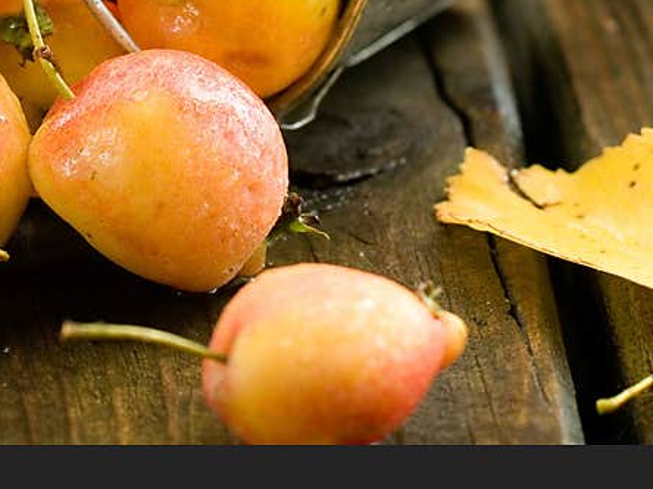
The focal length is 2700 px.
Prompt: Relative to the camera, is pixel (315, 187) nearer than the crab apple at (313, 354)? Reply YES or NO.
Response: NO.

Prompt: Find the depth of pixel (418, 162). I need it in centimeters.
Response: Depth: 43.8 cm.

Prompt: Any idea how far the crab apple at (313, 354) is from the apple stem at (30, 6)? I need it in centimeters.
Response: Around 7.0 cm.

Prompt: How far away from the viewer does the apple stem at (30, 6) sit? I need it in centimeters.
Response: 38.3 cm.

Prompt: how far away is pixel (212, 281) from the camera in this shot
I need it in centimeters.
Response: Roughly 38.2 cm.

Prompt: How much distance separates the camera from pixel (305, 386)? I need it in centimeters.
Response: Roughly 34.2 cm.

